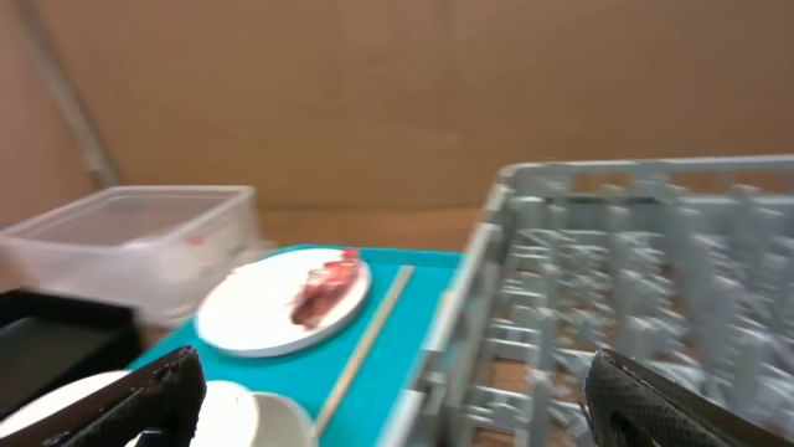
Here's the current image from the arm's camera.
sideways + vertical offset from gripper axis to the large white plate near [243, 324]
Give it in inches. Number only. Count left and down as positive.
[6.4, 8.2]
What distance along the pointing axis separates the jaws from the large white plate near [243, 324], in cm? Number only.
27.4
